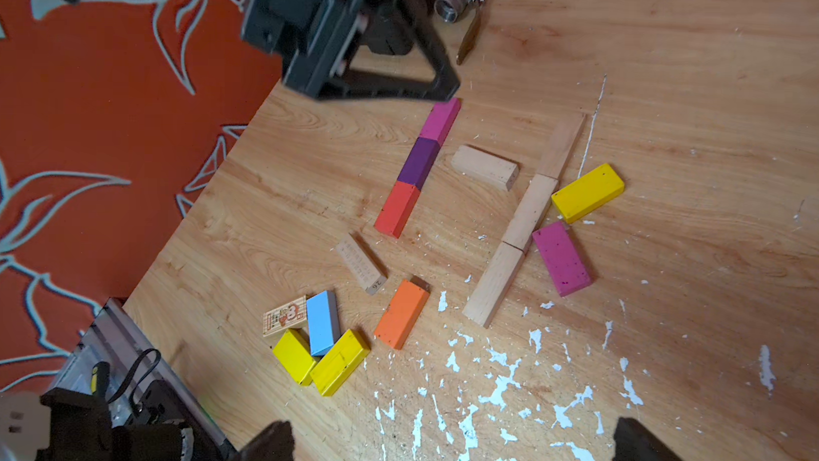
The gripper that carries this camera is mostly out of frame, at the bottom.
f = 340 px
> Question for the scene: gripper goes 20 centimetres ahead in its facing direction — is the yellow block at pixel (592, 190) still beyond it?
Yes
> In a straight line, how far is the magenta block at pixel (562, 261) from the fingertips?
I estimate 23.1 centimetres.
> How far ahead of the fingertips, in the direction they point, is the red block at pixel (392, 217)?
Approximately 29.7 centimetres.
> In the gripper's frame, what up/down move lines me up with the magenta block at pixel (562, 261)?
Go 5.7 centimetres down.
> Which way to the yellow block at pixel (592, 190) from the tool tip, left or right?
I'm going with right.
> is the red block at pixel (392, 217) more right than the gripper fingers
No
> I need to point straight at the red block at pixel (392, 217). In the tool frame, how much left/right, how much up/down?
It's 7.4 centimetres left and 5.7 centimetres down in the gripper's frame.
